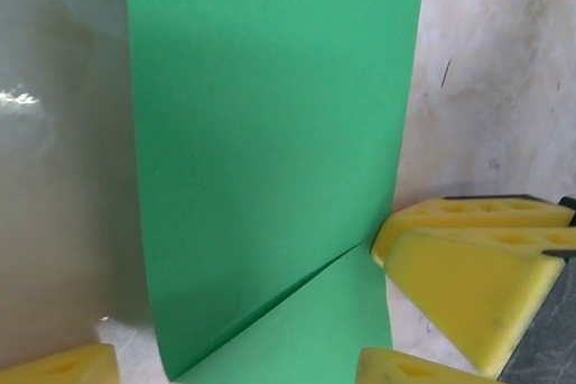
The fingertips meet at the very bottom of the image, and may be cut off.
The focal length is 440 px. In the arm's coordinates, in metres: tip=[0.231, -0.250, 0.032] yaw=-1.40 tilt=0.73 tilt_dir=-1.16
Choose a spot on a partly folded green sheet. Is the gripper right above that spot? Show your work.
Partly folded green sheet: at (265, 135)
Going straight down, the gripper lands at: (186, 329)
Offset right in the picture: about 0.025 m
Offset up in the picture: about 0.045 m
Picture right, in the arm's axes = (cos(yaw), sin(yaw)) = (cos(-1.40), sin(-1.40)) = (0.170, -0.985)
Picture up, in the arm's axes = (-sin(yaw), cos(yaw)) = (0.985, 0.170)
Move = offset right * picture right + offset up * picture up = 0.025 * (0.170, -0.985) + 0.045 * (0.985, 0.170) = (0.049, -0.017) m
Goal = tip + move = (0.231, -0.250) + (0.049, -0.017) = (0.280, -0.267) m
Distance to move = sqrt(0.049^2 + (-0.017)^2) = 0.052 m
Lined up (within 0.02 m)? 0.052 >= 0.02, so no
